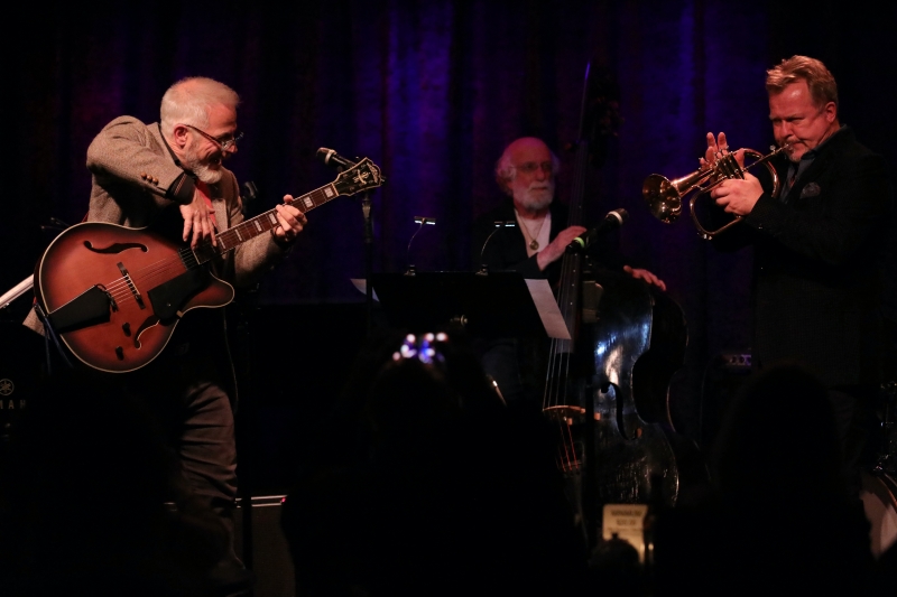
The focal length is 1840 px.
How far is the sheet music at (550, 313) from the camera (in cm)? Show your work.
Edge pixels: (535, 279), (561, 339)
Real size across the view ≈ 26.8 cm
Size in the image = √((561 - 535)² + (339 - 279)²) = 65 px
Depth = focal length · real size / size in the image = 1840 · 26.8 / 65 = 758.6 cm
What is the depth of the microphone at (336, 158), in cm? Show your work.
Edge pixels: (317, 149), (349, 168)
Real size across the view ≈ 15.6 cm
Size in the image = √((349 - 317)² + (168 - 149)²) = 37 px
Depth = focal length · real size / size in the image = 1840 · 15.6 / 37 = 775.8 cm
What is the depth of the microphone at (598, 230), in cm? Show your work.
Edge pixels: (572, 251), (626, 210)
Real size across the view ≈ 27.1 cm
Size in the image = √((626 - 572)² + (251 - 210)²) = 68 px
Depth = focal length · real size / size in the image = 1840 · 27.1 / 68 = 733.3 cm
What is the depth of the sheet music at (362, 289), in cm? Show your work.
Edge pixels: (357, 278), (376, 301)
Real size across the view ≈ 13.8 cm
Size in the image = √((376 - 357)² + (301 - 278)²) = 30 px
Depth = focal length · real size / size in the image = 1840 · 13.8 / 30 = 846.4 cm
